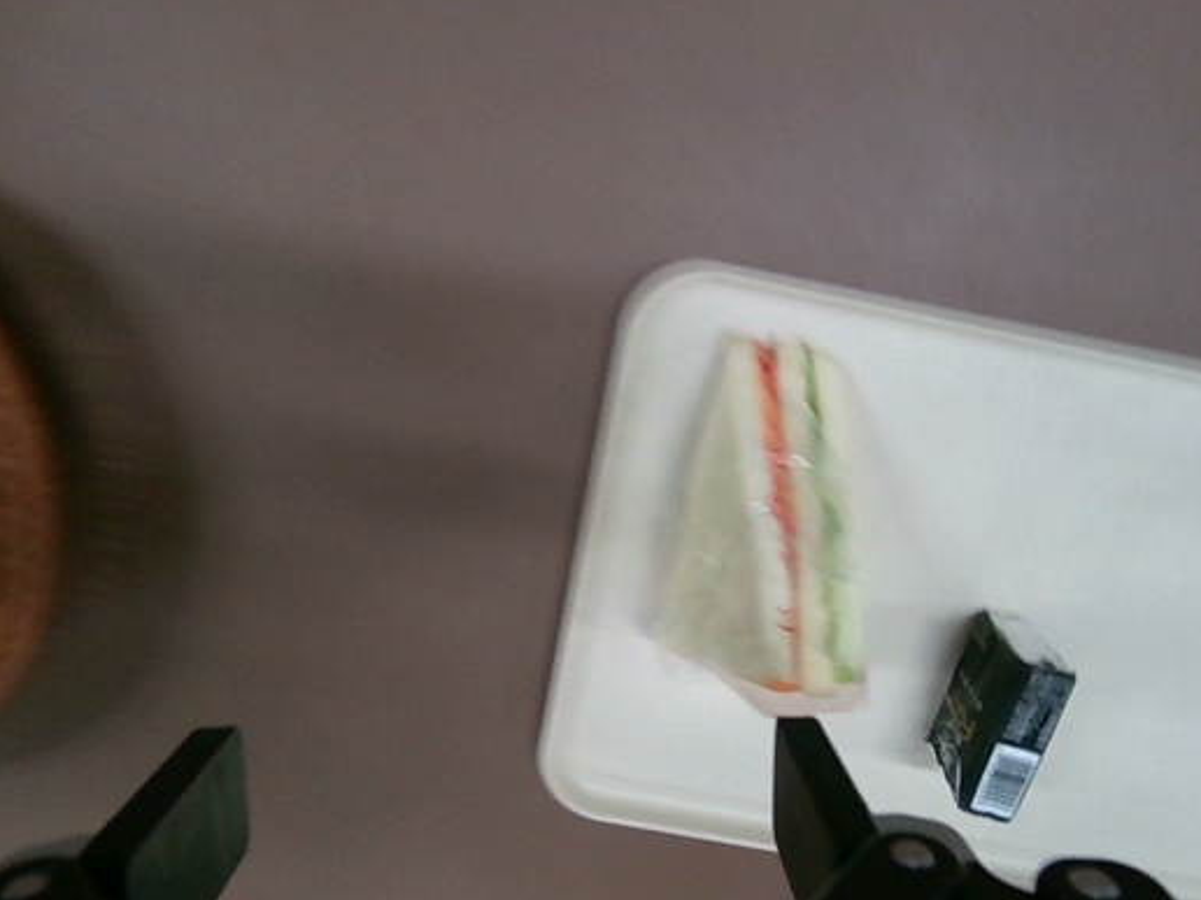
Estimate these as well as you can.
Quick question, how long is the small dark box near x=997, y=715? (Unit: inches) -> I make the small dark box near x=997, y=715 about 3.2 inches.
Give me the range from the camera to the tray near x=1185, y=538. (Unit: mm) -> It's about 400 millimeters away.
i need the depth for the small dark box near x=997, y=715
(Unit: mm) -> It's roughly 366 millimeters from the lens.
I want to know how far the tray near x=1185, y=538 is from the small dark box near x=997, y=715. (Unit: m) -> 0.124 meters or so.
